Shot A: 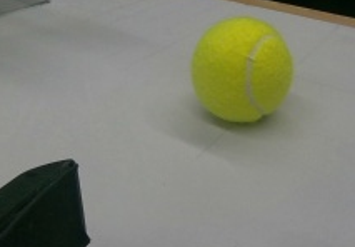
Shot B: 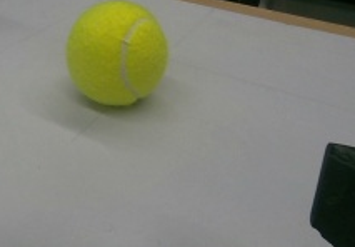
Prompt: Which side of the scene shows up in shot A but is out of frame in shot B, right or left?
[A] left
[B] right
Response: A

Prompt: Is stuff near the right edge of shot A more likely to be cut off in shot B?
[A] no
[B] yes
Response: A

